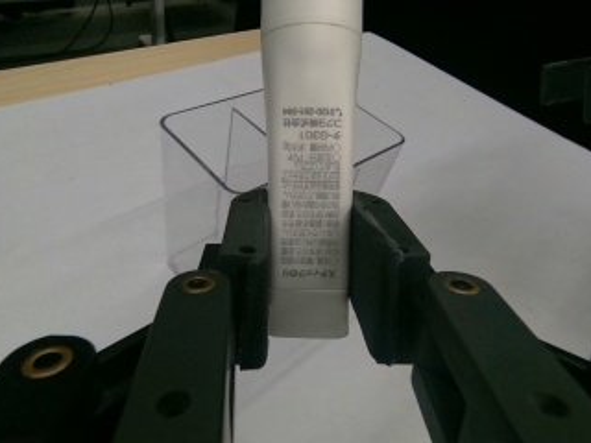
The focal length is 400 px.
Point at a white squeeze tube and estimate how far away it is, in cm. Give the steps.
Location: (313, 28)
Edges: (270, 168), (351, 168)
Span in pixels = 351 − 270 = 81 px
True span ≈ 2.0 cm
Depth = focal length × true span ÷ span in pixels = 400 × 2.0 ÷ 81 = 9.9 cm
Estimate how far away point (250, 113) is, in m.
0.22
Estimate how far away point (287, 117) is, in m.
0.10
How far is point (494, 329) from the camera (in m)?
0.06
